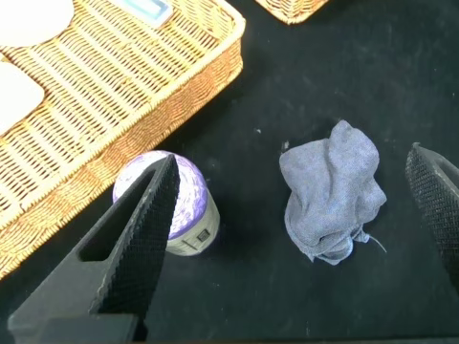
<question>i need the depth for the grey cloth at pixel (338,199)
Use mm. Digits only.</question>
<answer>266</answer>
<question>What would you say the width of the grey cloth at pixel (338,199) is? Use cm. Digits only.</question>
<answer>9.4</answer>
